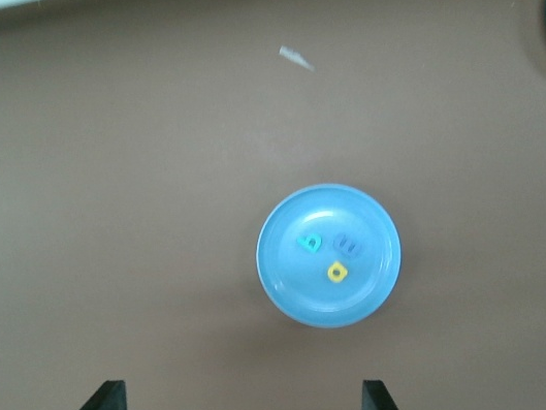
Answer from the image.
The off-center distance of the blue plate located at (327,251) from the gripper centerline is 0.090 metres right.
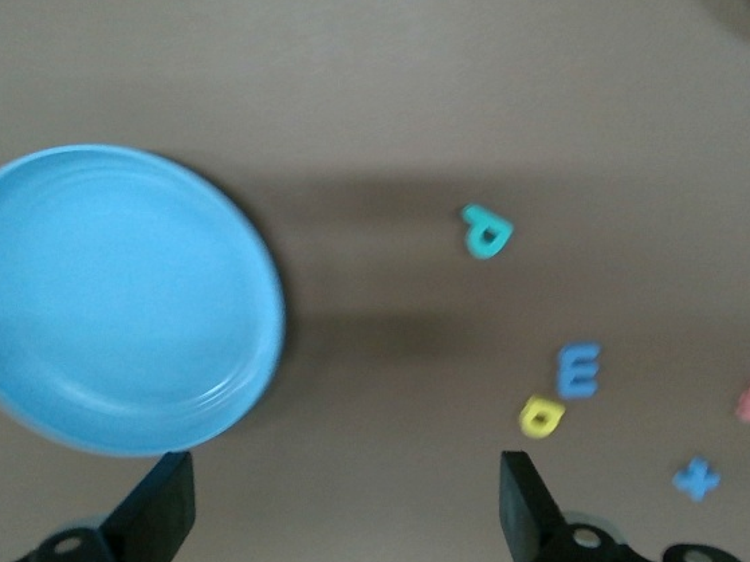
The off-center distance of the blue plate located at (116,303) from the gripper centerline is 0.157 metres left.
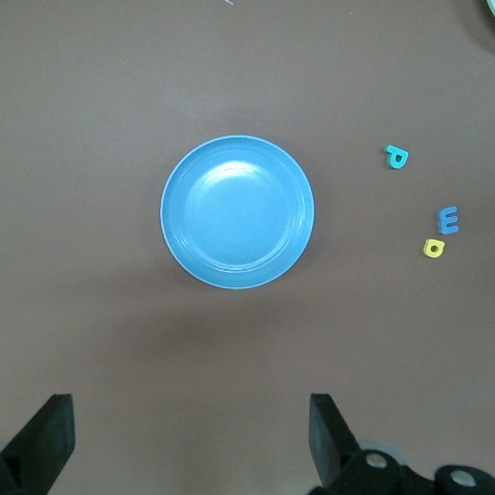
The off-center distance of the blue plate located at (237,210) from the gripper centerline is 0.035 metres right.
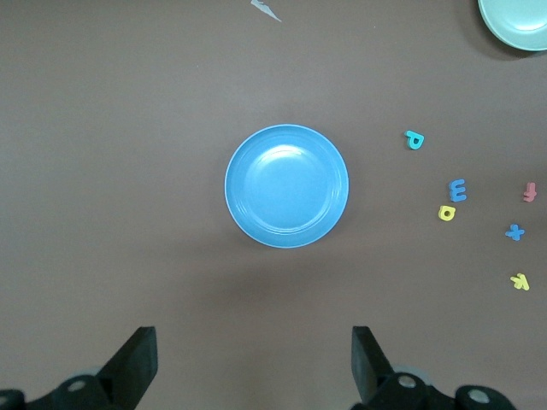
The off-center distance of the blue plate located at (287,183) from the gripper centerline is 0.028 metres right.
